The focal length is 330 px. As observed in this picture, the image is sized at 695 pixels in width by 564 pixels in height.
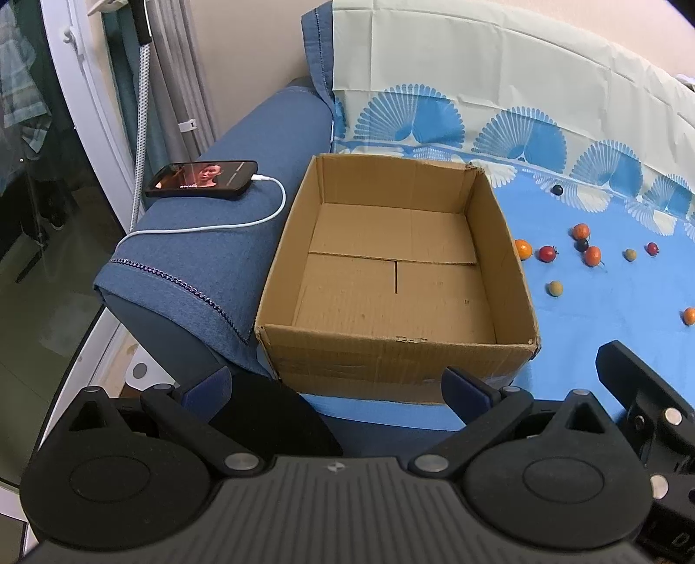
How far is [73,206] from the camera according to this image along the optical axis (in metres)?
1.100

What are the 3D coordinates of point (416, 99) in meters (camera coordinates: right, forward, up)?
(0.183, 0.655, 0.452)

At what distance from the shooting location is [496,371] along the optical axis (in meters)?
0.307

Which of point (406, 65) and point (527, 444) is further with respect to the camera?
point (406, 65)

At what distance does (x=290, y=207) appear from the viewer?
0.441 m

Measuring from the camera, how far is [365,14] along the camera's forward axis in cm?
54.4

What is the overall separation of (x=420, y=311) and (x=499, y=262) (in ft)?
0.418

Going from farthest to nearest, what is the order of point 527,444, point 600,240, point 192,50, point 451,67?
point 192,50 > point 451,67 > point 600,240 > point 527,444

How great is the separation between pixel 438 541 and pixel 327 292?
414mm

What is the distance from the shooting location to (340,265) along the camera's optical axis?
48.0cm

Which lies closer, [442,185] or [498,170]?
[442,185]

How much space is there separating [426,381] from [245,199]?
12.22 inches

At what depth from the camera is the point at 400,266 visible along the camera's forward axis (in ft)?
1.569

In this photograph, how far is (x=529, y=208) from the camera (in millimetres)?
598

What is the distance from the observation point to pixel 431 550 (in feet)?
0.117

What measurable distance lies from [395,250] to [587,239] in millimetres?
432

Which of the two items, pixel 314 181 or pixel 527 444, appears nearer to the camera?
pixel 527 444

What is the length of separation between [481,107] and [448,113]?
3.36 inches

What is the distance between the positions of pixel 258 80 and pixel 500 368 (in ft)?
3.410

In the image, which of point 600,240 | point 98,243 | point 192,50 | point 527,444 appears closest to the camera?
point 527,444

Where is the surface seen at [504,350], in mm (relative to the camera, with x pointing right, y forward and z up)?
(159, 278, -58)

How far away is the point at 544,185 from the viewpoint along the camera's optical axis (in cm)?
65.0

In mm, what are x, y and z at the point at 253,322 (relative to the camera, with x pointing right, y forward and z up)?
(-104, 383, -40)
